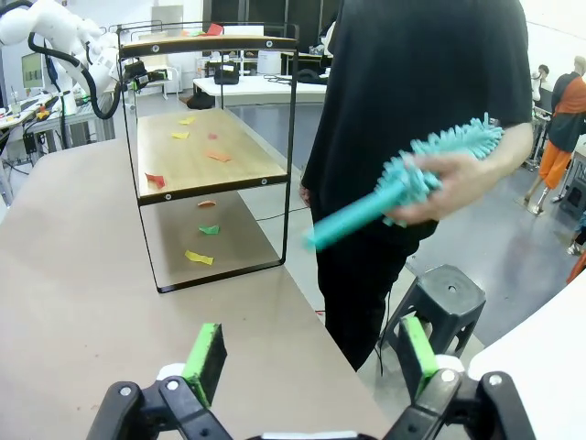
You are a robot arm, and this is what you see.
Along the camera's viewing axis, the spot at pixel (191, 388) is 0.09 m out.
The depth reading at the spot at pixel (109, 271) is 0.49 m.
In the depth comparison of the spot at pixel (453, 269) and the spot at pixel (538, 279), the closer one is the spot at pixel (453, 269).
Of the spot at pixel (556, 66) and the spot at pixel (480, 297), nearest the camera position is the spot at pixel (480, 297).
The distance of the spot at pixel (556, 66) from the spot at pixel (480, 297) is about 4.46 m.
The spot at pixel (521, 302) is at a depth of 1.68 m.
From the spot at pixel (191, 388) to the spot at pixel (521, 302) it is 2.20 m.
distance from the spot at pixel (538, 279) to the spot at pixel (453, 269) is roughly 1.25 m
